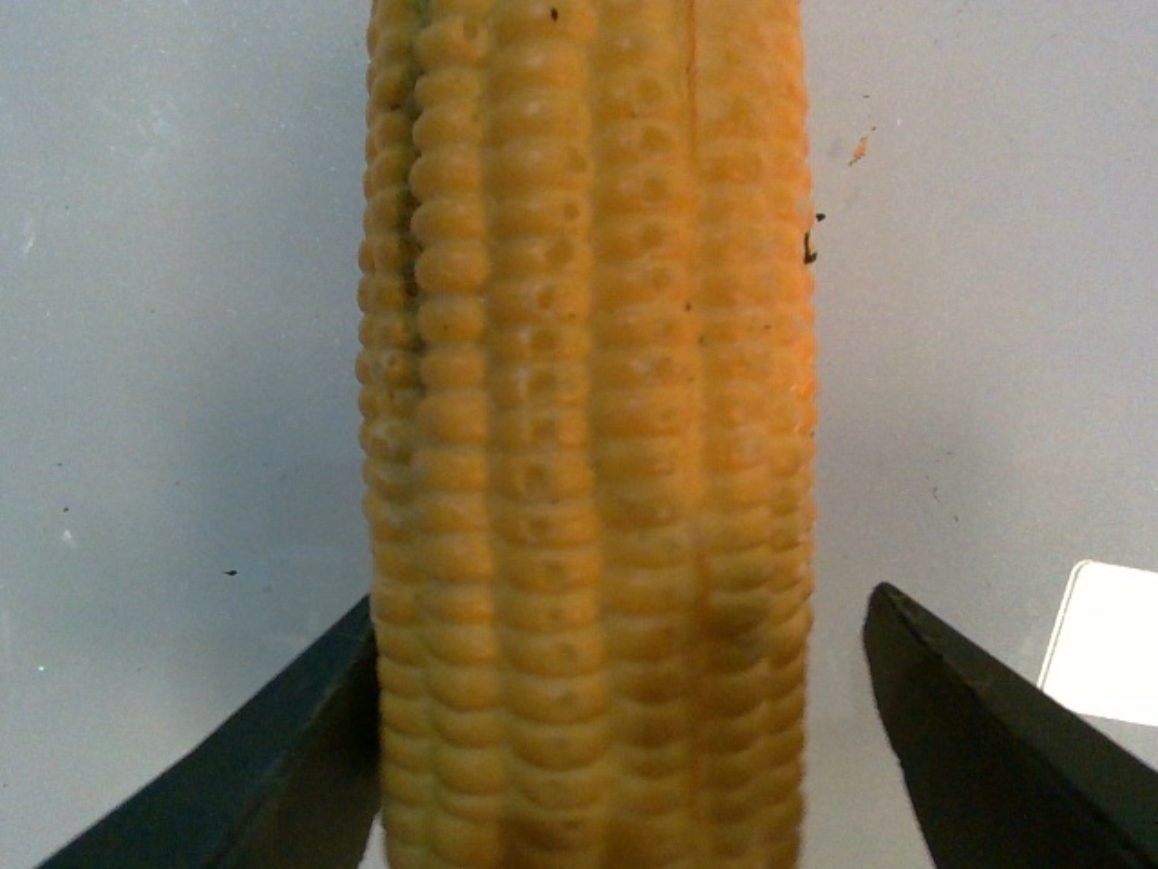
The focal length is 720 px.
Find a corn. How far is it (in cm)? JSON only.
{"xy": [585, 362], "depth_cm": 6.2}
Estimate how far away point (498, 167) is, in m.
0.062
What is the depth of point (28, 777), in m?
0.117
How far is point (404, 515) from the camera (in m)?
0.067
